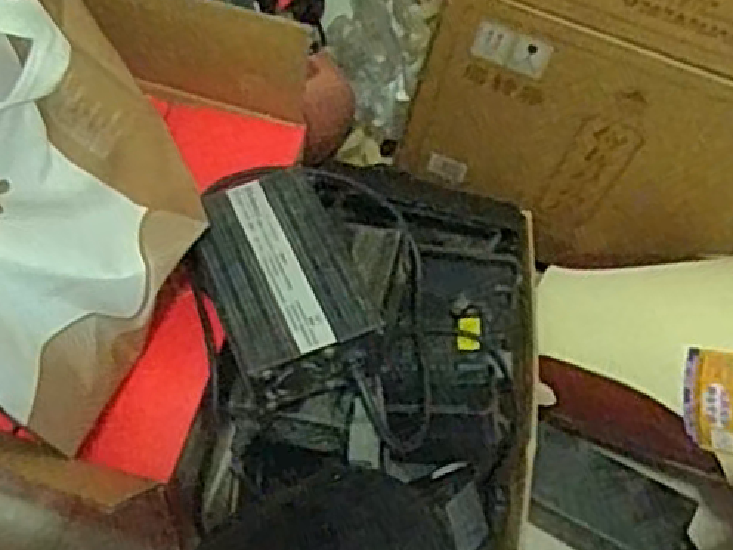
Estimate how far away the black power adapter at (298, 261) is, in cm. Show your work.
Opposite edges: (240, 177), (313, 356)
Actual size ≈ 16.0 cm
Size in pixels = √((313 − 240)² + (356 − 177)²) = 193 px
Focal length ≈ 940 px
Depth = focal length × actual size ÷ size in pixels = 940 × 16.0 ÷ 193 = 77.9 cm
